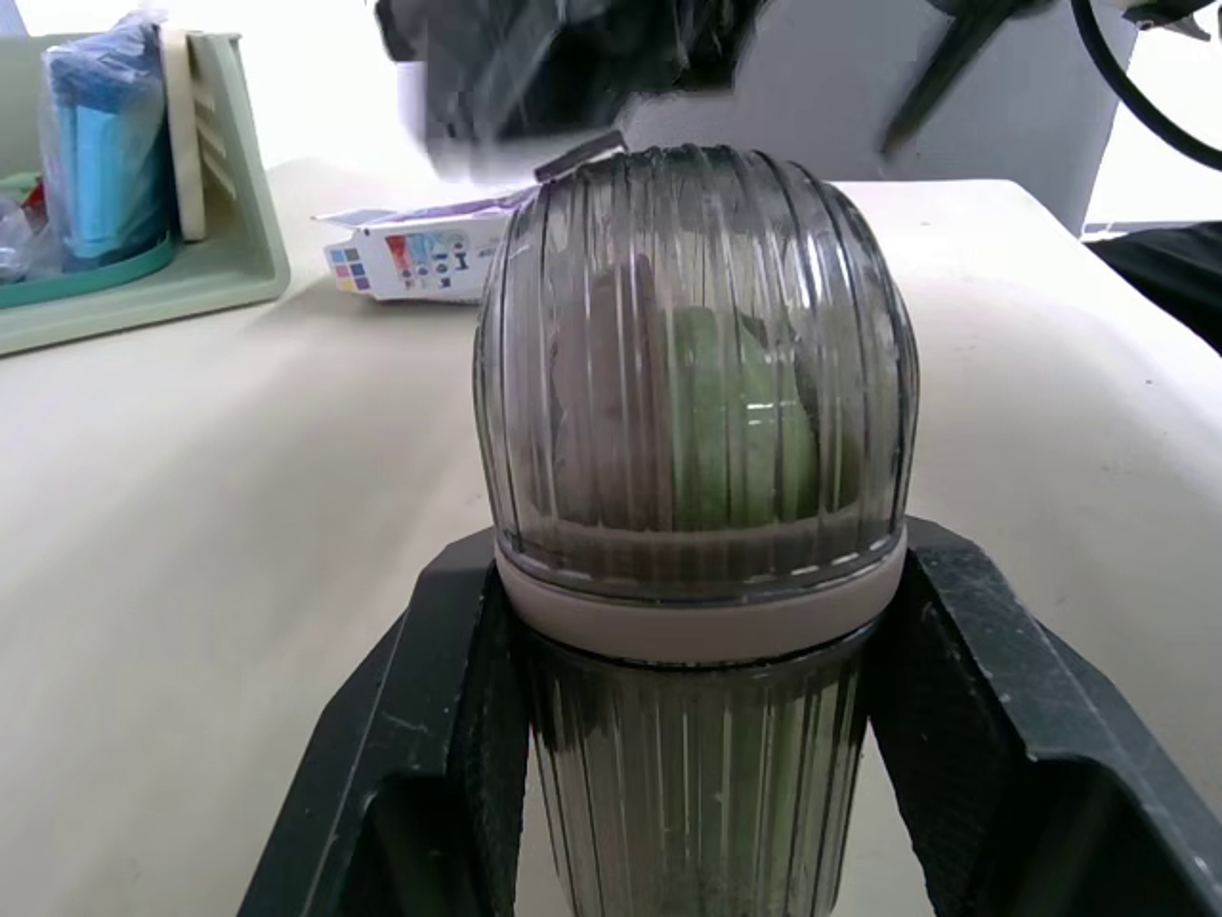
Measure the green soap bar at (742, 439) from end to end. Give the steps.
True span ~ 1.7 cm
Endpoints: (739, 320), (745, 526)
Span in the image = sqrt((745 - 739)**2 + (526 - 320)**2) = 206 px
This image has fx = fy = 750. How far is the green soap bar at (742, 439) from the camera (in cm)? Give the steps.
Depth = focal length * true span / span in the image = 750 * 1.7 / 206 = 6.2 cm
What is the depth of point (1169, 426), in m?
0.24
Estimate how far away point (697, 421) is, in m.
0.06
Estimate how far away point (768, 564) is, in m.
0.06
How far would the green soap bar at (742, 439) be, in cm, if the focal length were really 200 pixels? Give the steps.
Depth = focal length * true span / span in the image = 200 * 1.7 / 206 = 1.7 cm
